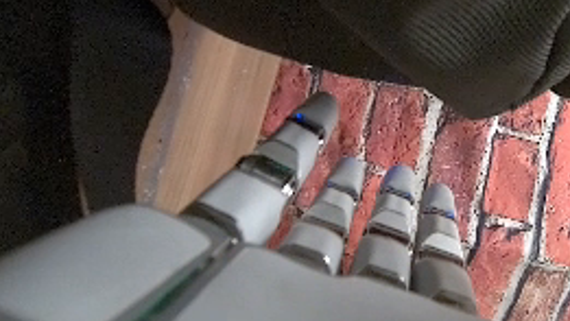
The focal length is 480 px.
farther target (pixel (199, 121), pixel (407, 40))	pixel (199, 121)
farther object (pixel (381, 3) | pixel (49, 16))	pixel (49, 16)
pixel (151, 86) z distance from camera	17 centimetres
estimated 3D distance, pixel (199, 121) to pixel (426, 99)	26 centimetres
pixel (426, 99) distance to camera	51 centimetres
